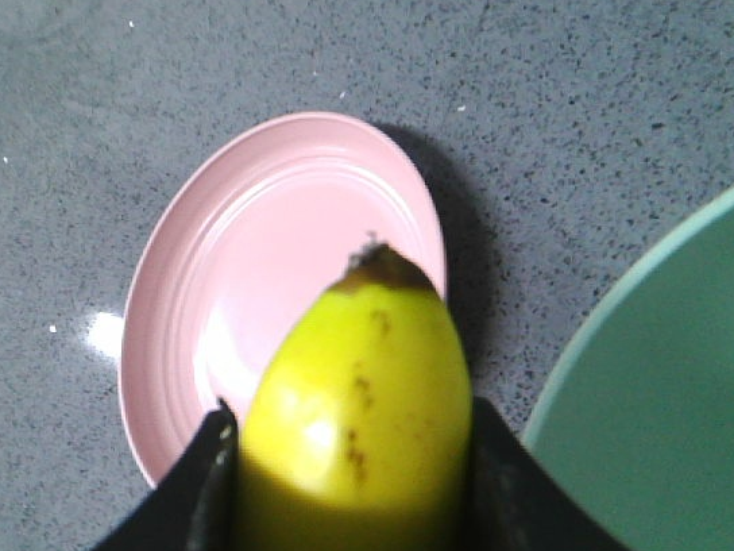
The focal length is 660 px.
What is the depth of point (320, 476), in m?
0.085
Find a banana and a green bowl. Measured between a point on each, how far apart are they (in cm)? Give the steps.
Banana: pixel (356, 431), depth ≈ 8.5 cm
Green bowl: pixel (637, 427), depth ≈ 16.1 cm
Gap in the image plane ≈ 7.4 cm
Depth gap = 16.1 - 8.5 = 7.6 cm
Total distance = √(gap in the image plane² + depth gap²) = √(7.4² + 7.6²) = 10.6 cm
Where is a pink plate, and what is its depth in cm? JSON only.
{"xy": [266, 224], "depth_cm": 35.6}
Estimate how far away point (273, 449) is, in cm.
8.9
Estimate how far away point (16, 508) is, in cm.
42.8
